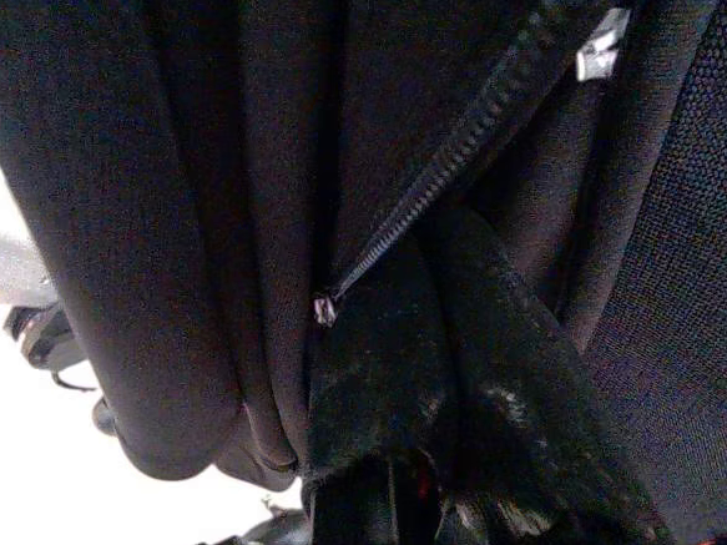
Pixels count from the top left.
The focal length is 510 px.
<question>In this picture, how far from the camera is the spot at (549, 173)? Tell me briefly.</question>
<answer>Approximately 0.079 meters.</answer>
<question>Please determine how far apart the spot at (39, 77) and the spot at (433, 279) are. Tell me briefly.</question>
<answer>Around 0.060 meters, point to point.</answer>
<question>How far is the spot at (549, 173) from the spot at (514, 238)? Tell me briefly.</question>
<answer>Around 0.013 meters, point to point.</answer>
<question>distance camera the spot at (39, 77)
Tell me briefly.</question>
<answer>I'd estimate 0.067 meters.</answer>
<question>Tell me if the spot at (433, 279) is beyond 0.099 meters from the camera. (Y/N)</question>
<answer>N</answer>
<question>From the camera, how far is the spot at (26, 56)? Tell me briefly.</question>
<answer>I'd say 0.066 meters.</answer>
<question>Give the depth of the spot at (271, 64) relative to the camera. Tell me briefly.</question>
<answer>Roughly 0.067 meters.</answer>
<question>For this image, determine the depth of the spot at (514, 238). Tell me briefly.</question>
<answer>0.086 meters, roughly.</answer>
